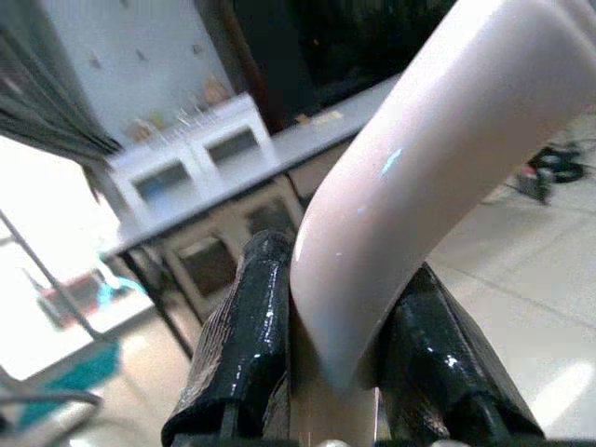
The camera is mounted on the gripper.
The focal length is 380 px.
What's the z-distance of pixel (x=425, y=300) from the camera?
The camera is 0.062 m from pixel (x=425, y=300).
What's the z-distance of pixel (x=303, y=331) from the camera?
The camera is 0.067 m from pixel (x=303, y=331).
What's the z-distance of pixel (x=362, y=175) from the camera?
The camera is 0.061 m from pixel (x=362, y=175).
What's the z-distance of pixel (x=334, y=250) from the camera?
The camera is 0.062 m from pixel (x=334, y=250).
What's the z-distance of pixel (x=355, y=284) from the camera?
The camera is 0.062 m from pixel (x=355, y=284).
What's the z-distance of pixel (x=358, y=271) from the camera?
The camera is 0.061 m from pixel (x=358, y=271).
